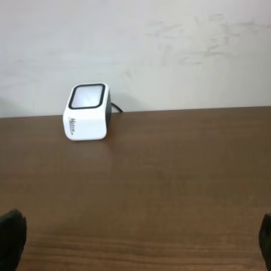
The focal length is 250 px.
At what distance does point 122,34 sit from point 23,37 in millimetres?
232

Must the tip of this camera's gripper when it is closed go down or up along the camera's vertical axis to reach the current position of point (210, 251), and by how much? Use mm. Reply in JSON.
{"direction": "down", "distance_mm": 95}

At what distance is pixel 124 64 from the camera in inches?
22.60

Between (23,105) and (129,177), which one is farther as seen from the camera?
(23,105)

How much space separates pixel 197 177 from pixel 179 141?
11.2 cm

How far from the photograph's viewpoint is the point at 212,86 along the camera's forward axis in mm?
578

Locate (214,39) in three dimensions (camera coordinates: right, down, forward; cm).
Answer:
(17.3, -20.9, 52.4)

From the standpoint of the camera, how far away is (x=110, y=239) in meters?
0.298

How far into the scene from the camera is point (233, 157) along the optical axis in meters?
0.419

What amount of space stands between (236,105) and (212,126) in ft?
0.410

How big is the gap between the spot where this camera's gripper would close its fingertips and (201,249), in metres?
0.214

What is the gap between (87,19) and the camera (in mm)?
533

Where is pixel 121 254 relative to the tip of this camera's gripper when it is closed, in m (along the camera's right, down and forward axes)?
(-0.018, 0.101, 0.183)

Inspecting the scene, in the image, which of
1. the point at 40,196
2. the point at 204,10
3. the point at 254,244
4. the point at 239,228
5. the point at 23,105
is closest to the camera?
the point at 254,244

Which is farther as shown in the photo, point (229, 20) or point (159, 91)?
point (159, 91)

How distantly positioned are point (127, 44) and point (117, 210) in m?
0.375

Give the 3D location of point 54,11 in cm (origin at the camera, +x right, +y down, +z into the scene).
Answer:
(-17.6, -27.0, 53.2)

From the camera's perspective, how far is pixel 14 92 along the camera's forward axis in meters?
0.646

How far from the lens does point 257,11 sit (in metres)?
0.488

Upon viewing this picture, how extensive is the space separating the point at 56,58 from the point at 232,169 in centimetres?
46.1

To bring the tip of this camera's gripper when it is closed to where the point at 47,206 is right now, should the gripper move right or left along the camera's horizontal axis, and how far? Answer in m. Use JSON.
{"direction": "left", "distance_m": 0.131}

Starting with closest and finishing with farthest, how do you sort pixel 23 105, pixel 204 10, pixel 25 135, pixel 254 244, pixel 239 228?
pixel 254 244, pixel 239 228, pixel 204 10, pixel 25 135, pixel 23 105

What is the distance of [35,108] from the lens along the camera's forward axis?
66.3 centimetres

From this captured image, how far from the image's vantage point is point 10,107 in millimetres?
669

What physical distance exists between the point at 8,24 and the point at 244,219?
2.004ft

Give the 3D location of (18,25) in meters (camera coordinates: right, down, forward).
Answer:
(-0.265, -0.250, 0.555)

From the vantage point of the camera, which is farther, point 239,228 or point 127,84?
point 127,84
